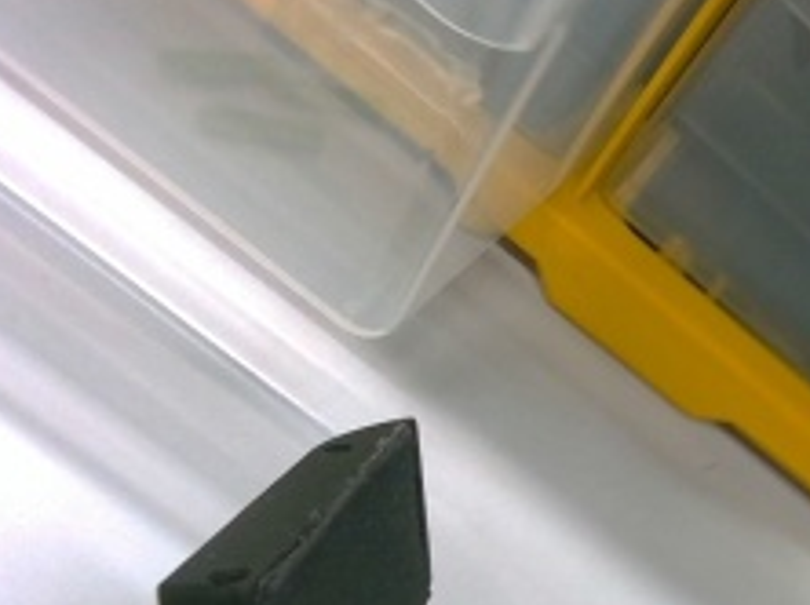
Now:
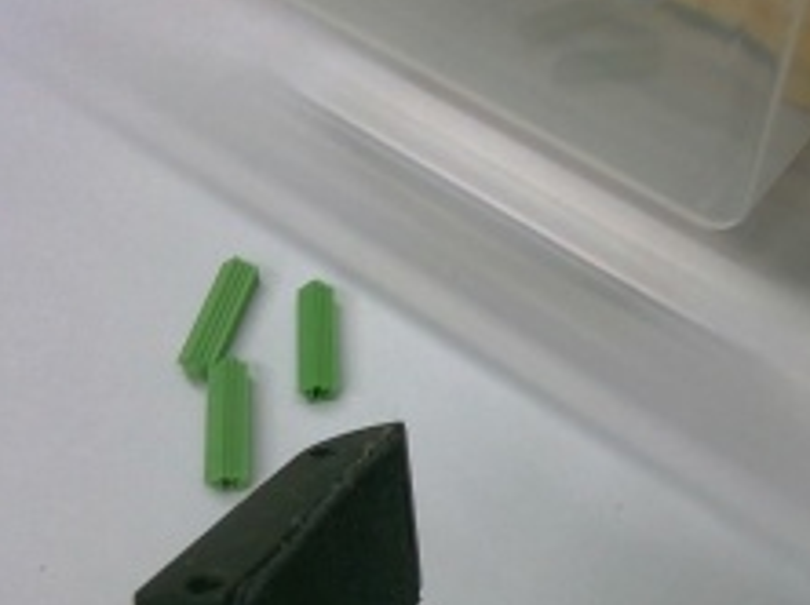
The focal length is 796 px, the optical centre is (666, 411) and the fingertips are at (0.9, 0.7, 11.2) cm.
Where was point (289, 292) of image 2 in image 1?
out of view
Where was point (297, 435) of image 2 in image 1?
out of view
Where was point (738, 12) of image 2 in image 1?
[432, 137]
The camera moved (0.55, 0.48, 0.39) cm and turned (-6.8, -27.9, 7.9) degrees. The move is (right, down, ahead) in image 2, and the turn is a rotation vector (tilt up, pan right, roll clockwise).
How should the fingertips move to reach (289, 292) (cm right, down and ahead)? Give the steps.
In image 1: out of view, so can't triangulate
Depth by eye ~ 15.5 cm
Right of the camera = (x - centre x) * depth / focal length = (289 - 666) * 15.5 / 796 = -7.3 cm
Down from the camera = (y - centre y) * depth / focal length = (292 - 411) * 15.5 / 796 = -2.3 cm
From the fingertips = (right, down, depth) - fingertips = (-7.3, -2.3, 15.5) - (0.9, 0.7, 11.2) = (-8.2, -3.0, 4.3) cm
Between the fingers? no
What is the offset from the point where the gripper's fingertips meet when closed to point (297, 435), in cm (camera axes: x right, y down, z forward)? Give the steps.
In image 1: out of view, so can't triangulate
Depth by eye ~ 14.1 cm
Right of the camera = (x - centre x) * depth / focal length = (297 - 666) * 14.1 / 796 = -6.5 cm
Down from the camera = (y - centre y) * depth / focal length = (435 - 411) * 14.1 / 796 = 0.4 cm
From the fingertips = (right, down, depth) - fingertips = (-6.5, 0.4, 14.1) - (0.9, 0.7, 11.2) = (-7.4, -0.3, 2.9) cm
Between the fingers? no
